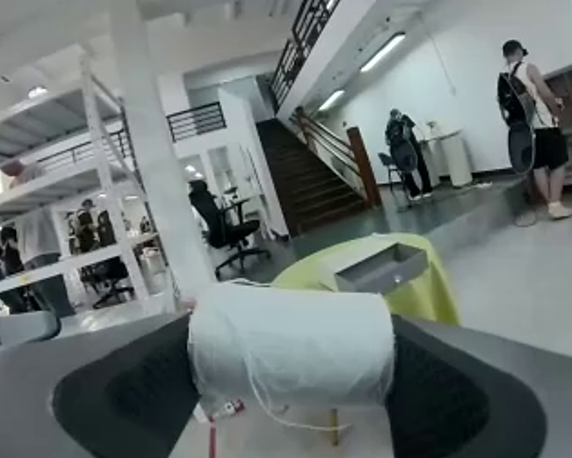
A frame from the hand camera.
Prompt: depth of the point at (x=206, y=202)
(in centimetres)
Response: 312.5 cm

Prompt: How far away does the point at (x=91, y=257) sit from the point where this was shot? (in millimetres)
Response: 1165 mm

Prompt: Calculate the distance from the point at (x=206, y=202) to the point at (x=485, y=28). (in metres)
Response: 3.971 m

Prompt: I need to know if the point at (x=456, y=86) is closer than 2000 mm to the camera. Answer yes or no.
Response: No

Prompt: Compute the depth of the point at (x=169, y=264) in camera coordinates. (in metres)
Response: 1.673 m

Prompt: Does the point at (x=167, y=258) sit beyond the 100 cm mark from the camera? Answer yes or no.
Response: Yes

